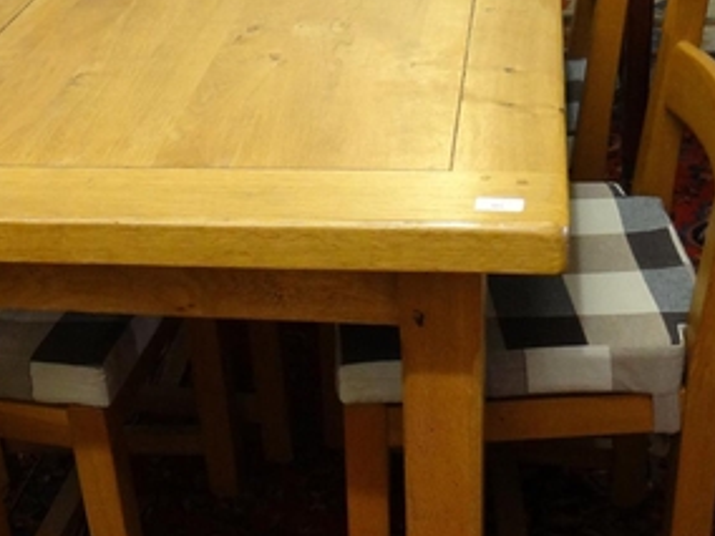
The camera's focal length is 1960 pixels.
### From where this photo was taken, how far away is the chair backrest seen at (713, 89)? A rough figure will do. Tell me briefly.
Depth: 2.4 metres.

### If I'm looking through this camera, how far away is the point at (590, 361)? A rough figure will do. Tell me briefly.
2.3 metres or so.

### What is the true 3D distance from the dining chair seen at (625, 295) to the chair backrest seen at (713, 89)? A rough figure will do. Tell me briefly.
About 0.3 metres, straight-line.

